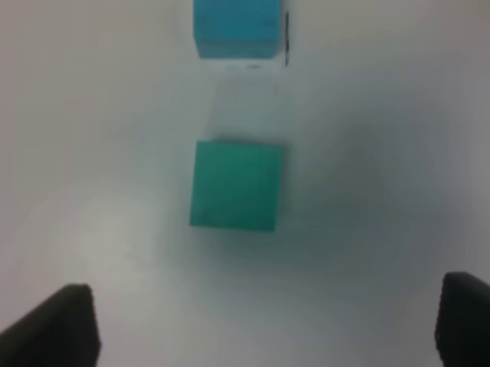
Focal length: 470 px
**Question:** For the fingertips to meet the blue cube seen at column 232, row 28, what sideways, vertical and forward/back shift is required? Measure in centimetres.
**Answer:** Head 0.5 cm to the left, 5.6 cm up and 13.7 cm forward.

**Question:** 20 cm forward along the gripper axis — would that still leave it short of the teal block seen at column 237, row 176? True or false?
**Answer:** false

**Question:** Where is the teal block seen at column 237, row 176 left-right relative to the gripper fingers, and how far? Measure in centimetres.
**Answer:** Roughly 0.4 cm to the left.

